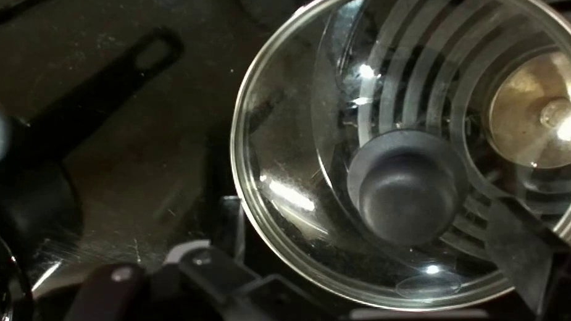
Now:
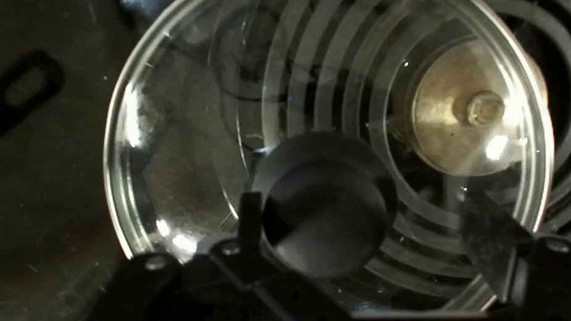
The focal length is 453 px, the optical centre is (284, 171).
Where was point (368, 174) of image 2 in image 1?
[443, 168]
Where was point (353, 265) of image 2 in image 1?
[425, 241]
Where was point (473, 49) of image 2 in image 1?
[554, 59]
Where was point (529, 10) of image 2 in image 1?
out of view
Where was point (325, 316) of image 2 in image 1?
on the gripper
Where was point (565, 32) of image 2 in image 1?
out of view
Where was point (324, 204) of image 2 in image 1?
[406, 194]
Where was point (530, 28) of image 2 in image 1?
out of view
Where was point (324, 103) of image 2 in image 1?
[412, 100]
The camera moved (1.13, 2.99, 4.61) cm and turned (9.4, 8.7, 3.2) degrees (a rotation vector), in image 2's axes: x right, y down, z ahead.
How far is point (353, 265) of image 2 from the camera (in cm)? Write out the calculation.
Match in image 1: (425, 241)
Lens distortion: small
With the camera's turn undone = (425, 241) rotated by (-9.4, -8.7, -3.2) degrees = (362, 310)
Disparity in y = 310 - 265 = 45 px
Pixels from centre = 310 - 171 = 139 px
Depth = (focal length · move down - pixels from centre · move ahead) / disparity = (453 · 2.99 - 139 · 4.61) / 45 = (1354.47 - 640.79) / 45 = 713.68 / 45 = 15.9 cm
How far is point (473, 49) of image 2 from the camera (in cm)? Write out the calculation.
Match in image 1: (554, 59)
Lens distortion: small
With the camera's turn undone = (554, 59) rotated by (-9.4, -8.7, -3.2) degrees = (458, 129)
Disparity in y = 129 - 49 = 80 px
Pixels from centre = 129 - 171 = -42 px
Depth = (focal length · move down - pixels from centre · move ahead) / disparity = (453 · 2.99 - (-42) · 4.61) / 80 = (1354.47 - (-193.62)) / 80 = 1548.09 / 80 = 19.4 cm
